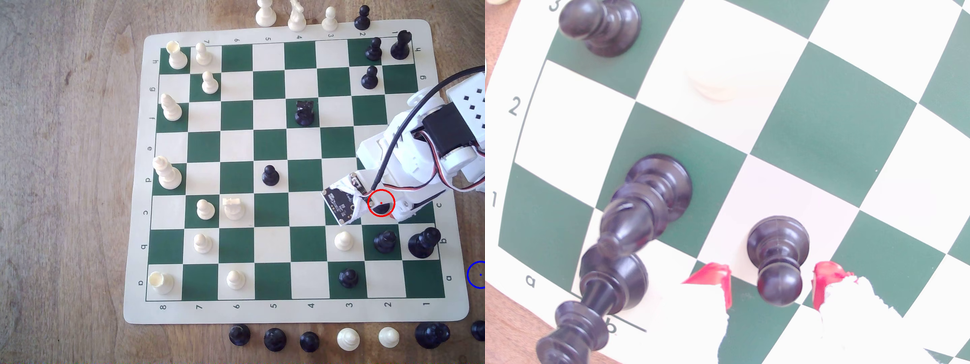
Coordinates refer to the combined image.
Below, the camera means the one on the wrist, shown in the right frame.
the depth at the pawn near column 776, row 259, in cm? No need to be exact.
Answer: 10cm
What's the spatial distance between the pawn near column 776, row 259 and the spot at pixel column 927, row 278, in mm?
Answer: 58mm
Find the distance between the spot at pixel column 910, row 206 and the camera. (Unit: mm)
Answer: 115mm
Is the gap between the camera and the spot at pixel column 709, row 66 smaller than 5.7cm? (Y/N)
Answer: N
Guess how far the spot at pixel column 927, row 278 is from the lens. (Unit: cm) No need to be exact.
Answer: 12cm
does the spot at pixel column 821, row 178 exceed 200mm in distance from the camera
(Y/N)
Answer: N
